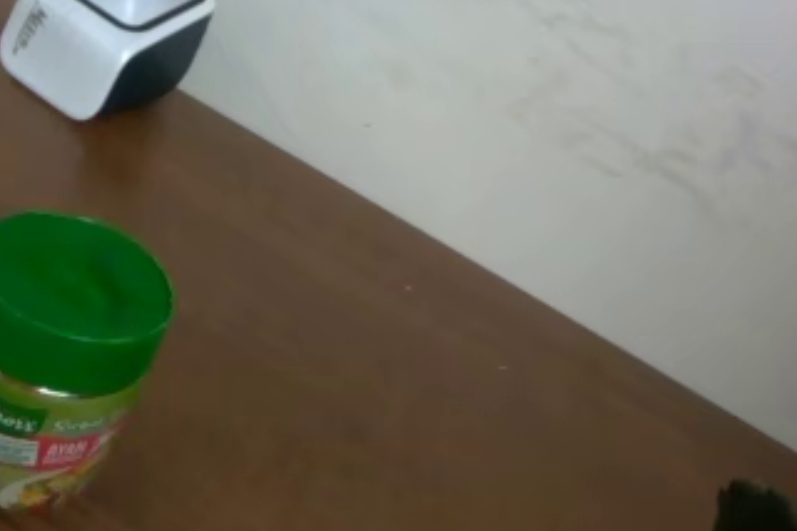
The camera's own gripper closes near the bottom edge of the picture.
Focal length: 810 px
Advance the TCP 6 centimetres along its approach direction: would it remain short of the jar located at (53, 365)? yes
is it lined up with the jar located at (53, 365) within 5 centimetres or not no
